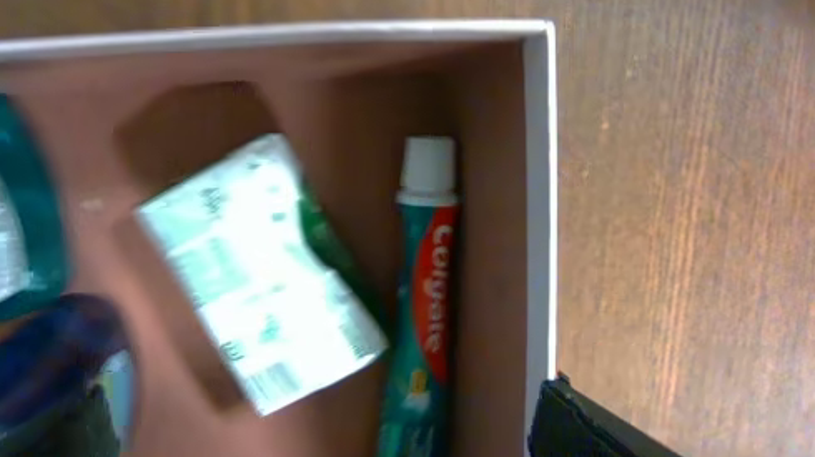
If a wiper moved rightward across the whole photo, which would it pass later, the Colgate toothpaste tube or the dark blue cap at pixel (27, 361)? The Colgate toothpaste tube
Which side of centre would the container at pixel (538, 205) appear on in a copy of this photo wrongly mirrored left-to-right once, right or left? Left
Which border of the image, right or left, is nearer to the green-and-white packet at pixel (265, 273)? Left
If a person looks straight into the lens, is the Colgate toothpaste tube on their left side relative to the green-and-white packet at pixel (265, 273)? Yes
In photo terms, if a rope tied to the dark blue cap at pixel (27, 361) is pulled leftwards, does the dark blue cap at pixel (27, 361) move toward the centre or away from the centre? Away from the centre
